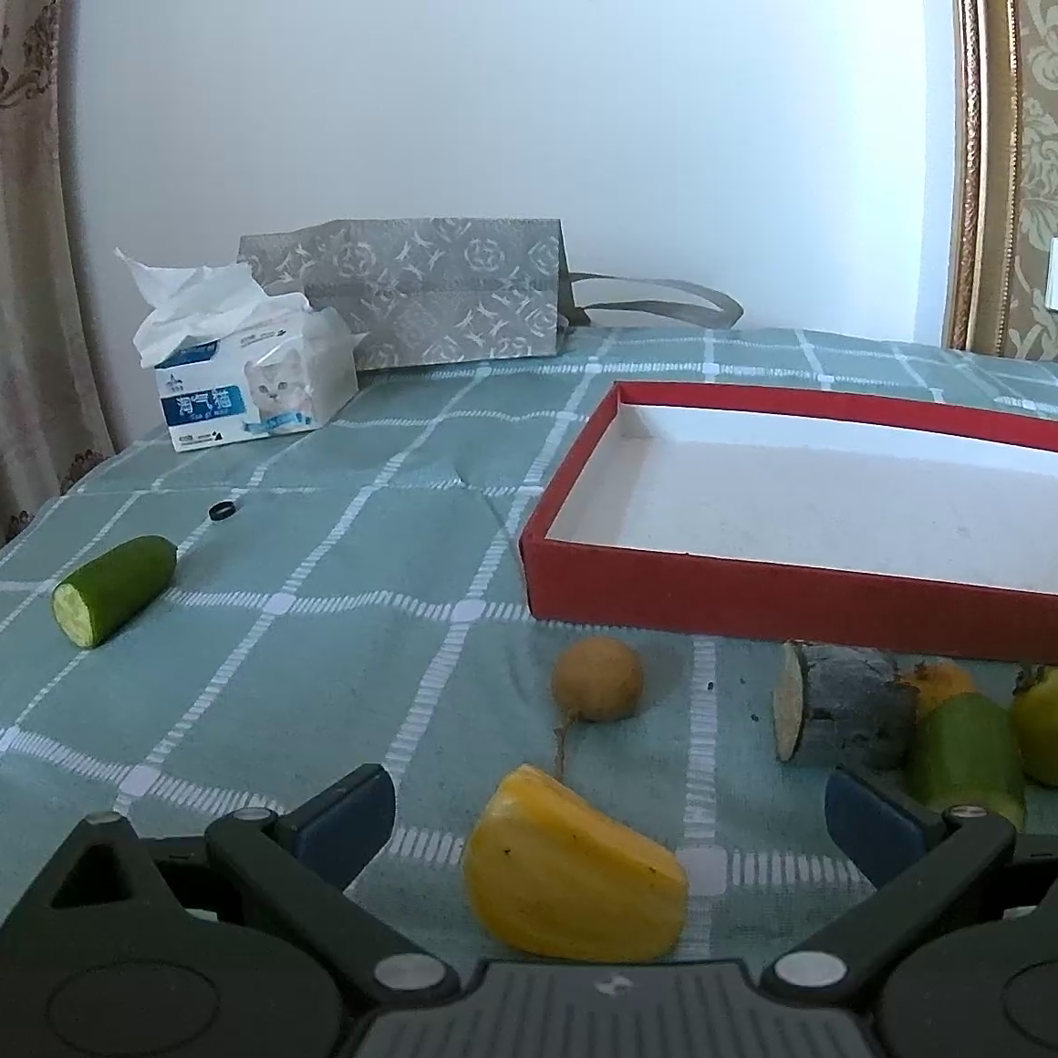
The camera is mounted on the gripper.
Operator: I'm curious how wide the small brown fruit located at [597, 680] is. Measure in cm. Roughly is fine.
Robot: 3 cm
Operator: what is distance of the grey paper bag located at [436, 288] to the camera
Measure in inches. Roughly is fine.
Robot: 20 in
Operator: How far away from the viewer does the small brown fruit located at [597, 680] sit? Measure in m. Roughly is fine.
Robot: 0.20 m
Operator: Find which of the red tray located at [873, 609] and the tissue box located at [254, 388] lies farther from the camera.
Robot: the tissue box
